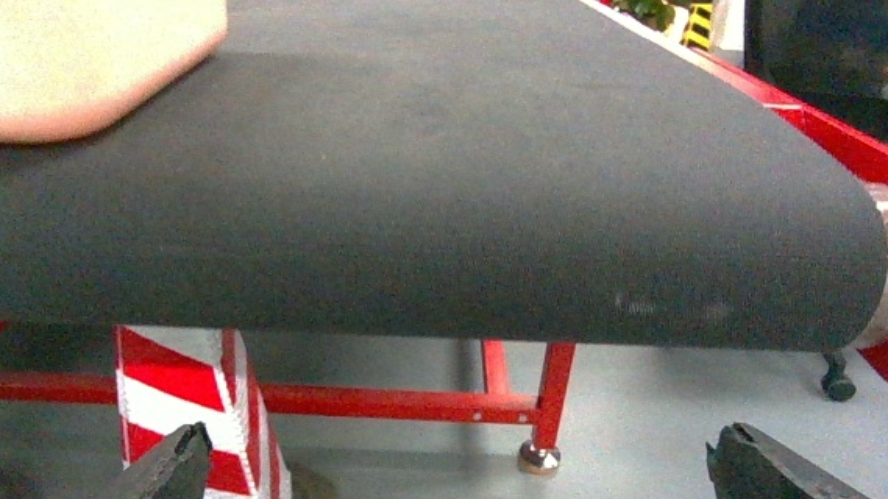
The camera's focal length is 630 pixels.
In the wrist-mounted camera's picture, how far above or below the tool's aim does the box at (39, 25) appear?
1.4 inches up relative to the gripper axis.
